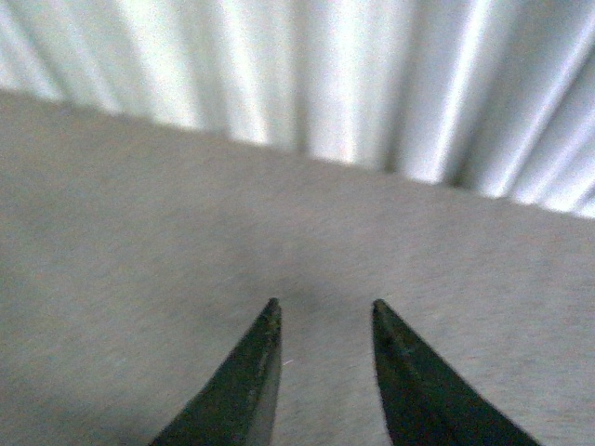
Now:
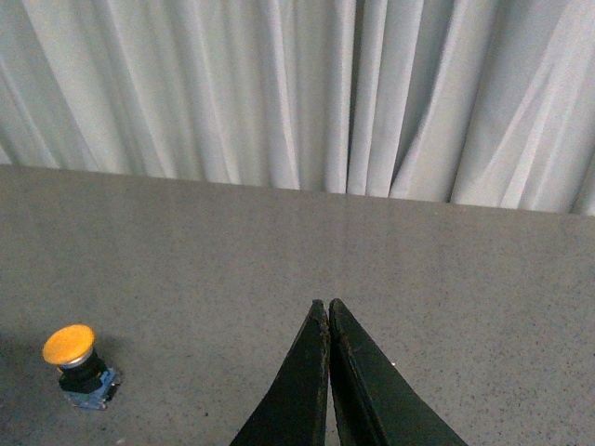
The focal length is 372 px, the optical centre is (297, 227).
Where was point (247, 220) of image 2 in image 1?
[377, 234]
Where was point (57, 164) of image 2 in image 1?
[118, 112]
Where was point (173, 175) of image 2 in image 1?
[264, 141]
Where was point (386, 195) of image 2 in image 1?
[567, 210]
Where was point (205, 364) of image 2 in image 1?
out of view
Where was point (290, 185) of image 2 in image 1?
[426, 176]
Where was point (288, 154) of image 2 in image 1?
[437, 141]
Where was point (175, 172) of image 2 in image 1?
[267, 138]
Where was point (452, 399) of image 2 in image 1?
out of view
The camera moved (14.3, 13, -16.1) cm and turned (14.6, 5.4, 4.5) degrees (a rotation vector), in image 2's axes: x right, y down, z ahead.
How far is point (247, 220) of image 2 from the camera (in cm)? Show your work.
Same point in image 1: (377, 234)
Lens distortion: small
Without the rotation = (377, 234) rotated by (-14.6, -5.4, -4.5) degrees = (347, 325)
Disparity in y = 325 - 220 = 105 px
Pixels from centre = 325 - 227 = 98 px
Depth = (focal length * move down - pixels from centre * move ahead) / disparity = (372 * 13 - 98 * (-16.1)) / 105 = (4836 - (-1577.8)) / 105 = 6413.8 / 105 = 61.1 cm
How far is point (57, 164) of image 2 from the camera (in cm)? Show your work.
Same point in image 1: (118, 112)
Lens distortion: small
Without the rotation = (118, 112) rotated by (-14.6, -5.4, -4.5) degrees = (76, 223)
Disparity in y = 223 - 164 = 59 px
Pixels from centre = 223 - 227 = -4 px
Depth = (focal length * move down - pixels from centre * move ahead) / disparity = (372 * 13 - (-4) * (-16.1)) / 59 = (4836 - 64.4) / 59 = 4771.6 / 59 = 80.9 cm
